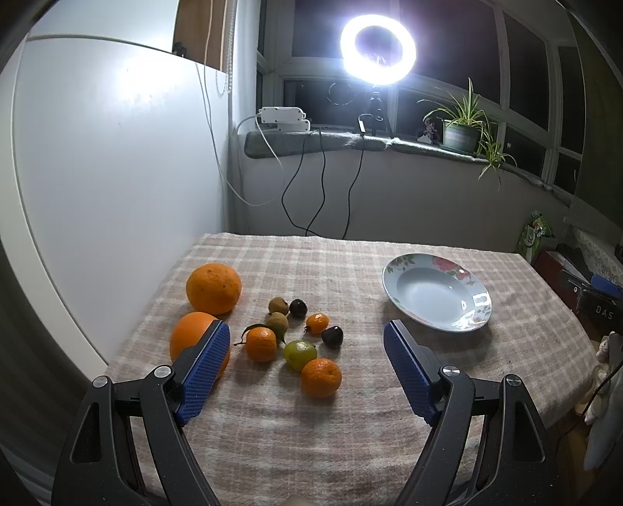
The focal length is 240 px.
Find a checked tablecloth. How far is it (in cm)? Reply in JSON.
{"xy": [311, 420], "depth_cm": 18.3}
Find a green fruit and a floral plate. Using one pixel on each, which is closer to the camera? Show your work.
Green fruit: pixel (299, 354), depth ≈ 22.5 cm
Floral plate: pixel (435, 297), depth ≈ 32.7 cm
Comparison: 22.5 < 32.7
Answer: green fruit
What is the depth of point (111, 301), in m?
0.234
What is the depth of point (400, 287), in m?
0.331
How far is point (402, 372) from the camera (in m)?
0.087
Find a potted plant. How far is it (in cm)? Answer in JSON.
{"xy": [461, 127], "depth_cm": 59.4}
